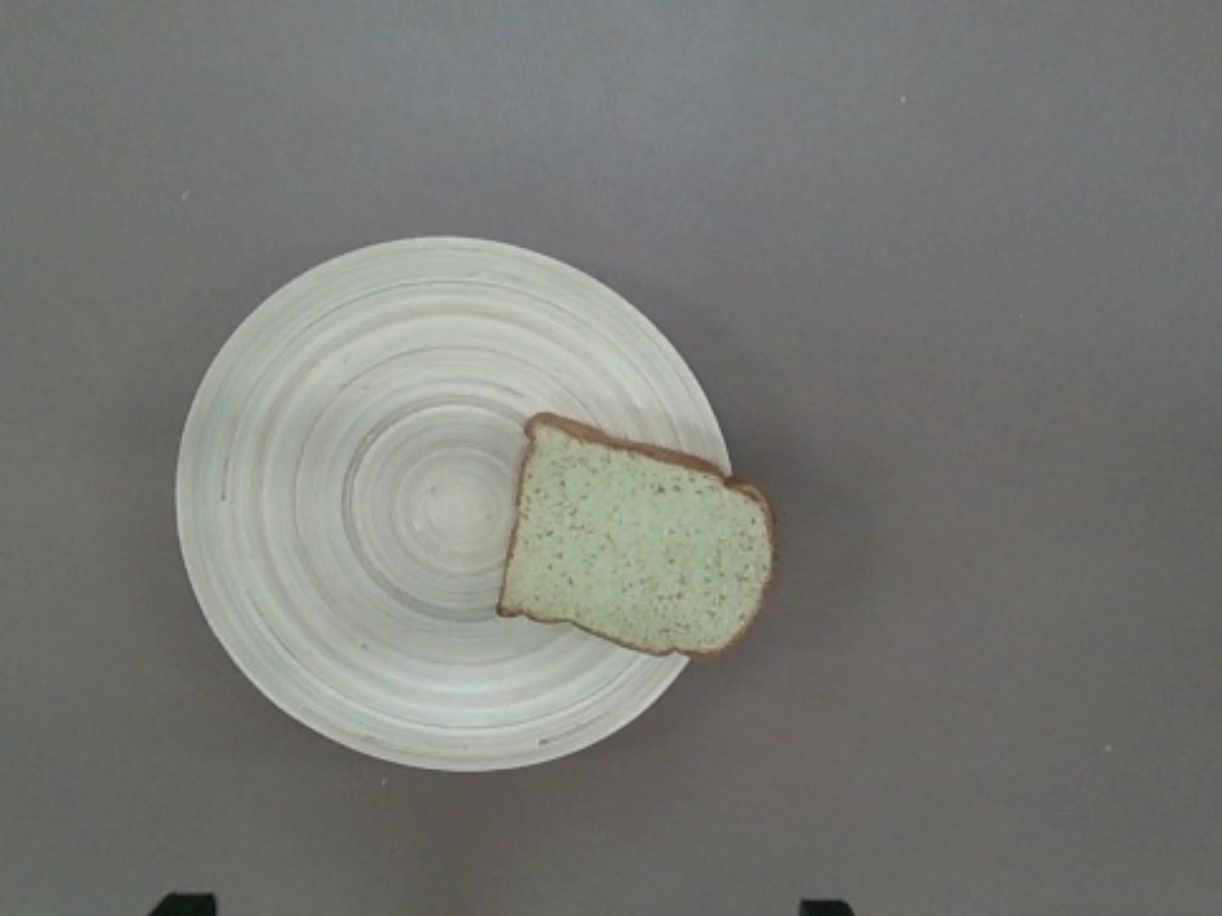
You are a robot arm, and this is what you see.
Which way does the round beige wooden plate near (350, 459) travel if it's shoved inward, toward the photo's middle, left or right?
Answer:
right
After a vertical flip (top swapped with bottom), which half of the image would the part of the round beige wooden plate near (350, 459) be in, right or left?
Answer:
left
